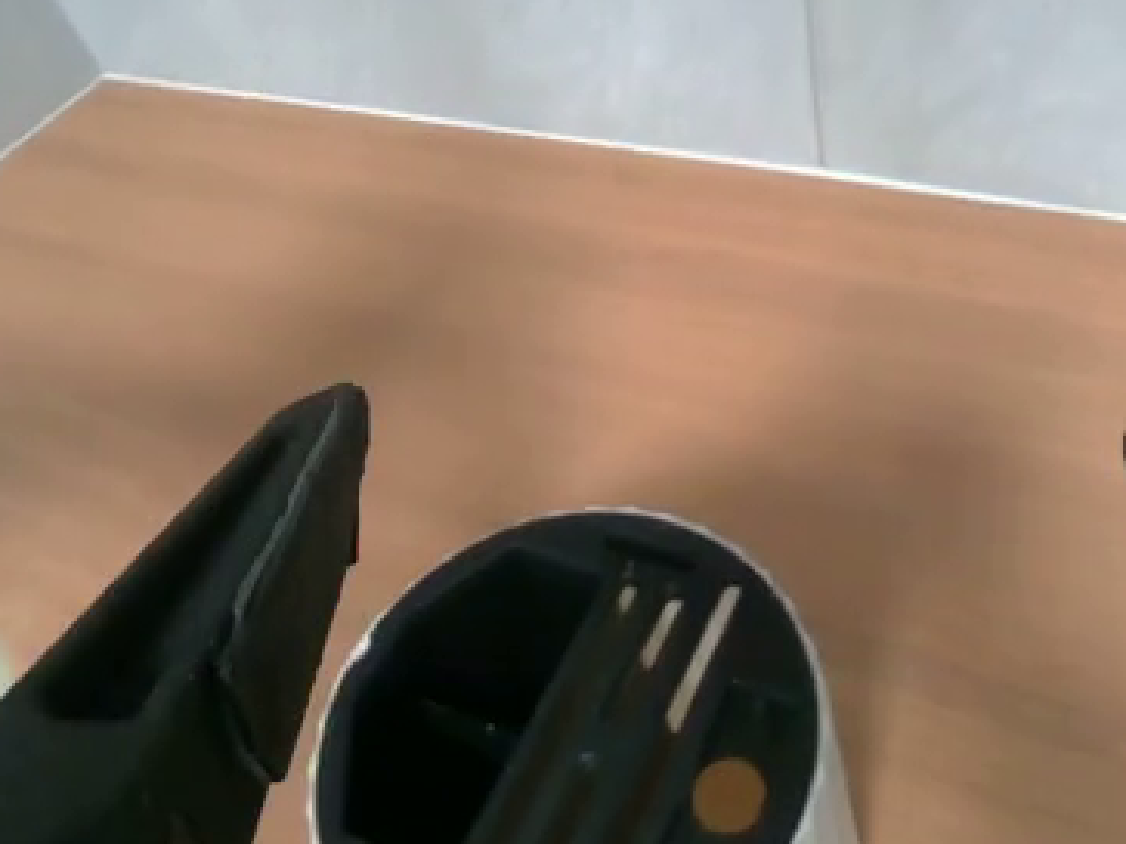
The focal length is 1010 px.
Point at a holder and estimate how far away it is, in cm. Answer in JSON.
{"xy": [576, 789], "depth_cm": 27.8}
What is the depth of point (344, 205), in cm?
85.1
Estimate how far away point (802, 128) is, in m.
0.69
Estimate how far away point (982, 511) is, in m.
0.55
